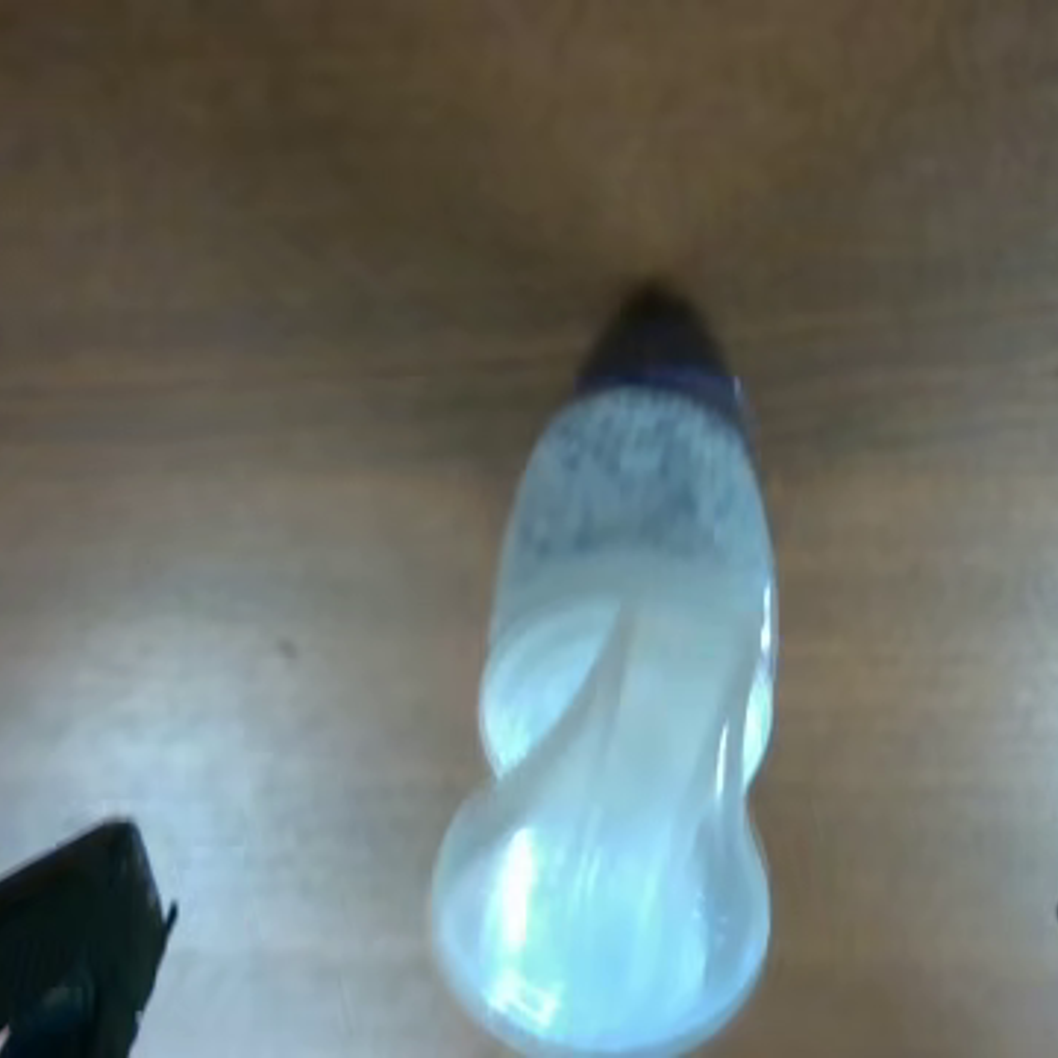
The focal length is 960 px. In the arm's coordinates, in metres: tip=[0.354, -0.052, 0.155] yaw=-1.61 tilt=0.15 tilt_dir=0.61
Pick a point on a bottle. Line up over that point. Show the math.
Bottle: at (598, 880)
Spot straight below the gripper: (617, 847)
Offset right in the image ~ -0.002 m
Offset up in the image ~ -0.003 m
Image right, in the arm's axes = (cos(yaw), sin(yaw)) = (cos(-1.61), sin(-1.61)) = (-0.039, -0.999)
Image up, in the arm's axes = (-sin(yaw), cos(yaw)) = (0.999, -0.039)
Move = offset right * image right + offset up * image up = -0.002 * (-0.039, -0.999) + (-0.003) * (0.999, -0.039) = (-0.003, 0.002) m
New position = tip + move = (0.354, -0.052) + (-0.003, 0.002) = (0.351, -0.050) m
Length of the move = sqrt((-0.003)**2 + 0.002**2) = 0.004 m
Lined up to begin with (within 0.02 m)? 0.004 < 0.02, so yes
